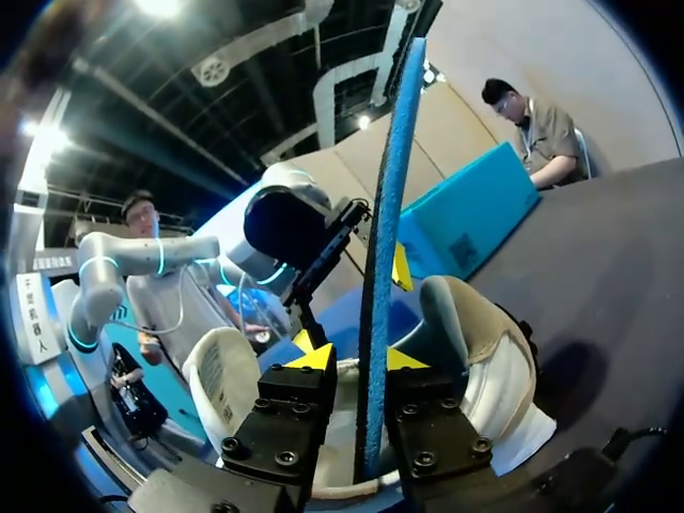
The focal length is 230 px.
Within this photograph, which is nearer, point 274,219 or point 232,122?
point 274,219

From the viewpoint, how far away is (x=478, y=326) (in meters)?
0.082

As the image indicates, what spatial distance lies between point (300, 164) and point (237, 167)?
4.089m

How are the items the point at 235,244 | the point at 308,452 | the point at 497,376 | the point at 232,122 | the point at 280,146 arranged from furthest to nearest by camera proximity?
the point at 280,146 > the point at 232,122 > the point at 235,244 > the point at 497,376 > the point at 308,452

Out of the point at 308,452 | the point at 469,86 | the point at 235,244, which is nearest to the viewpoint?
the point at 308,452

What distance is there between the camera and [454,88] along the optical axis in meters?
1.785

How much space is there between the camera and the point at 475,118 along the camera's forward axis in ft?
6.194

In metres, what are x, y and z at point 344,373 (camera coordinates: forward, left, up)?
(0.131, 0.008, -0.070)

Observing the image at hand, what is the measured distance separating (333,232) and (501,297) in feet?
0.685

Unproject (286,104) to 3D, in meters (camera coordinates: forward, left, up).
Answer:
(3.955, 1.576, 3.557)

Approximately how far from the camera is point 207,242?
23.57 inches

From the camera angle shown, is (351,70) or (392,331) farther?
(351,70)

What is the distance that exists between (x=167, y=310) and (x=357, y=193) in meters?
1.955

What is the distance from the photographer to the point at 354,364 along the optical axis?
133 millimetres

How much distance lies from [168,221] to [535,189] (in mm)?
6925

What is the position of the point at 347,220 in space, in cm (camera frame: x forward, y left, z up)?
(20.7, 0.9, 3.9)

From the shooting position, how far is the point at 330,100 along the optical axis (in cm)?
448.7

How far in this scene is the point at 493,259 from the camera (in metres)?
0.319

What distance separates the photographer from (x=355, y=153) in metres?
2.228

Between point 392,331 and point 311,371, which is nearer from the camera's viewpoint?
point 311,371

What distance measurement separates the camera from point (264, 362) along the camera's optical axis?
2.306ft

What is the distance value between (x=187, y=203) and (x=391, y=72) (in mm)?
6327

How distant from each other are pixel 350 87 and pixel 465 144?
13.092 feet
